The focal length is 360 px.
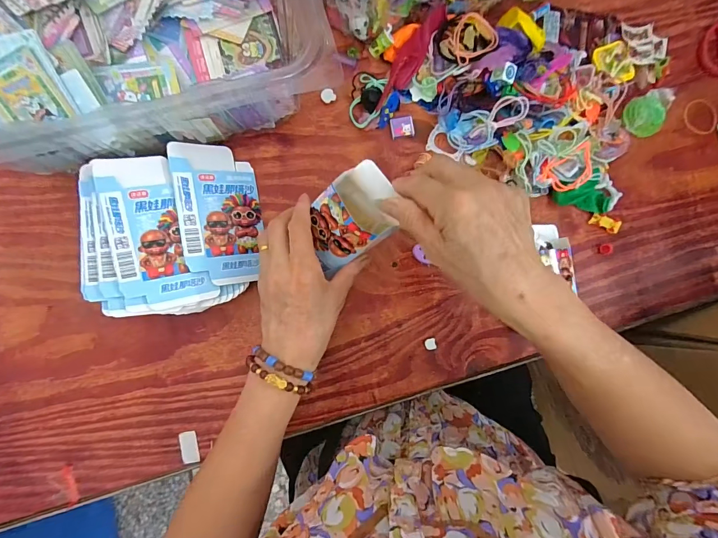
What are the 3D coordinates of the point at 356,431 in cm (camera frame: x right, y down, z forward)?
(-0.3, 18.9, 41.8)

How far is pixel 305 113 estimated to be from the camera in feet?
1.35

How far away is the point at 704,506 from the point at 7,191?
0.66 meters

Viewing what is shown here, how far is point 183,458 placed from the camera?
0.38m

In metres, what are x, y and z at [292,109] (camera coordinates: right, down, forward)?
(-0.070, -0.169, 0.378)

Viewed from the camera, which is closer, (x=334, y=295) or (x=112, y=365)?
(x=334, y=295)

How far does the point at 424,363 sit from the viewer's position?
1.313 ft

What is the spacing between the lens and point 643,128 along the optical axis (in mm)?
423

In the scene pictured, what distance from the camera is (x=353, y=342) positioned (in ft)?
1.30

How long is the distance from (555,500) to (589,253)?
0.29m

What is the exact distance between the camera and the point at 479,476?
26.7 cm

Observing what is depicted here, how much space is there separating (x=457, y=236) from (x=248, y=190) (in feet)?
0.81

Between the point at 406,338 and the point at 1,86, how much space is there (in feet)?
1.48

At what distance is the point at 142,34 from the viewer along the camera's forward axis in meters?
0.34

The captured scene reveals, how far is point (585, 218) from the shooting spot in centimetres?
42.3

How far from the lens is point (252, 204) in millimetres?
393

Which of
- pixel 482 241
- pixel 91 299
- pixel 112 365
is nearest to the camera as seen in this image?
pixel 482 241

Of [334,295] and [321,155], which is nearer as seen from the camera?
[334,295]

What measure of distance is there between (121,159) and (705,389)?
612mm

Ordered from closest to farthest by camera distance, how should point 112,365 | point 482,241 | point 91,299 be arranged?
point 482,241
point 91,299
point 112,365

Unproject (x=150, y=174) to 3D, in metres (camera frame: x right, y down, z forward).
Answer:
(-0.204, -0.093, 0.350)

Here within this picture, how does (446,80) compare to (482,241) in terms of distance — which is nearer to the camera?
(482,241)

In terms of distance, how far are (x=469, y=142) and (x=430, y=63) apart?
10.1 centimetres
